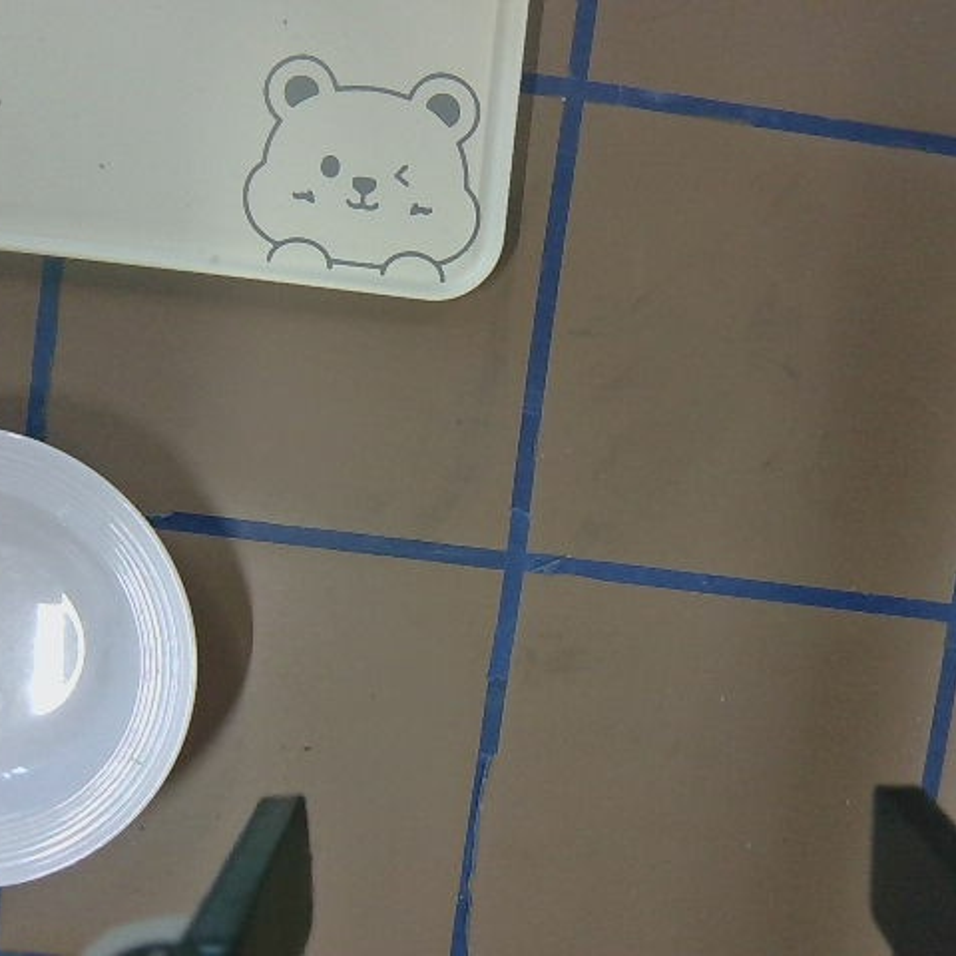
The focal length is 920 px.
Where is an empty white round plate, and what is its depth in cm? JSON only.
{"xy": [14, 660], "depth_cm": 46.4}
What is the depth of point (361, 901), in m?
0.489
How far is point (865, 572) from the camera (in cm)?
48.9
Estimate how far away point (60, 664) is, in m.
0.465
